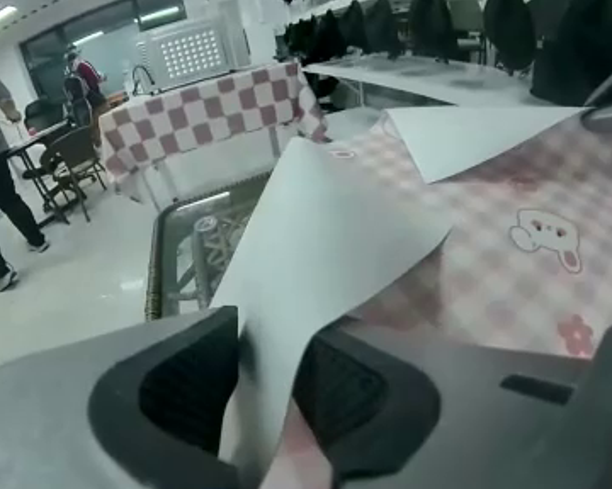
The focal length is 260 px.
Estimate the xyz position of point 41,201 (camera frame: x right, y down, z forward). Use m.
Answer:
(-2.903, -0.314, 1.928)

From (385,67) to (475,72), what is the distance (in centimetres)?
45.8

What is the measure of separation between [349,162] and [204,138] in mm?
747

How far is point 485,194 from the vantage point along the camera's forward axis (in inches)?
11.19

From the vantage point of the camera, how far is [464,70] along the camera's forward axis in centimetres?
94.6

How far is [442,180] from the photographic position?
31.6 centimetres

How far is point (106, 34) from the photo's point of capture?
273.6 cm

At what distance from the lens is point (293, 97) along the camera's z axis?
0.916 metres

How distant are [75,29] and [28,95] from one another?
5.304 feet

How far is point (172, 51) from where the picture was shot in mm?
746

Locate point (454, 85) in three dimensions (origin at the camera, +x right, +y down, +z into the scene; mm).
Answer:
(570, -540, 777)

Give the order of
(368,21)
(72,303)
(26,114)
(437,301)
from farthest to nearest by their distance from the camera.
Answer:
1. (26,114)
2. (72,303)
3. (368,21)
4. (437,301)

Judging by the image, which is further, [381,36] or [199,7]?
[199,7]

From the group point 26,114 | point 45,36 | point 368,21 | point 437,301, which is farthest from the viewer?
point 45,36

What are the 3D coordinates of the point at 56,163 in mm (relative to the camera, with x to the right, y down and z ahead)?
(-1961, -541, 1382)

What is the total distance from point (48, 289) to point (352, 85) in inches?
115.04

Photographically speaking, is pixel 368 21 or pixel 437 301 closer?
pixel 437 301

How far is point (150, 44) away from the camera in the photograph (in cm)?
69.4

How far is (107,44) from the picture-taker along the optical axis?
286.2cm

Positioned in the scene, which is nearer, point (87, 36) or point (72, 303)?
point (72, 303)

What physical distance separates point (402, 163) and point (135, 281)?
127.3 centimetres

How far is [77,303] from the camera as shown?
101.6 cm

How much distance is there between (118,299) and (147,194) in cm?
53.4
